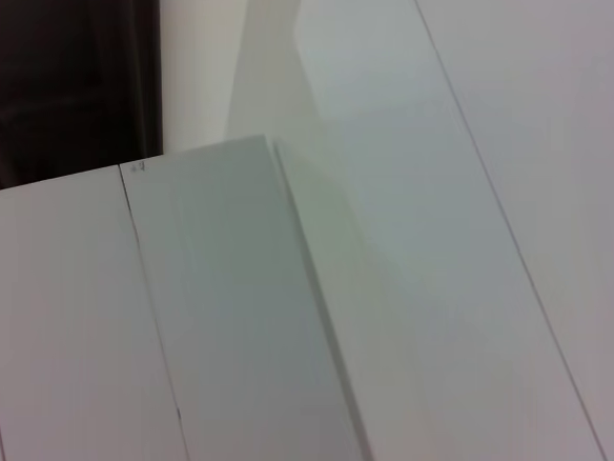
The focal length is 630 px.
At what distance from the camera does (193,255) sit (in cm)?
151.1

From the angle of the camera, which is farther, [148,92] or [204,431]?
[148,92]

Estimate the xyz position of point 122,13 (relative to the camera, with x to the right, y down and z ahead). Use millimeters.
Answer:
(-958, -1128, 3352)

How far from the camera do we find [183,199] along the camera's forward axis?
1.554 m

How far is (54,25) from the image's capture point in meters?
3.695

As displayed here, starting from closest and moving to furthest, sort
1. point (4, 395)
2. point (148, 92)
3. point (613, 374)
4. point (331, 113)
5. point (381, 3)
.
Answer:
point (613, 374) < point (381, 3) < point (331, 113) < point (4, 395) < point (148, 92)

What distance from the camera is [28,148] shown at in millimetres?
4527

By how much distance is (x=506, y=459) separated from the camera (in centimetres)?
80.0

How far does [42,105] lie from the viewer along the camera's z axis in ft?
13.879

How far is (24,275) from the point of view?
1465mm

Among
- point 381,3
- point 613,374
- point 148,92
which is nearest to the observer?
point 613,374

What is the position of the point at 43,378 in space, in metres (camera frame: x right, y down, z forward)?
(-0.574, 0.323, 1.399)

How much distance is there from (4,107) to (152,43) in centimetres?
151.1

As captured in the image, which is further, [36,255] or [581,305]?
[36,255]

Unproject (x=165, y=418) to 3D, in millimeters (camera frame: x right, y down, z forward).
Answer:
(-308, 410, 1393)

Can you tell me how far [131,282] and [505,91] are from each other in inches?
41.75

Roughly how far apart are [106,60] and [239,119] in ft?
8.040

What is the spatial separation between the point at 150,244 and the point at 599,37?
1.175 meters

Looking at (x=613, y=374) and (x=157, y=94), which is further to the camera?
(x=157, y=94)

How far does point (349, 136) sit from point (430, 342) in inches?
13.96

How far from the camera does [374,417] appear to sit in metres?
1.279

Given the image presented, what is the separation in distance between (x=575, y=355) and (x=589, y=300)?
0.222 ft

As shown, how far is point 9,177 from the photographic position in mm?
4724
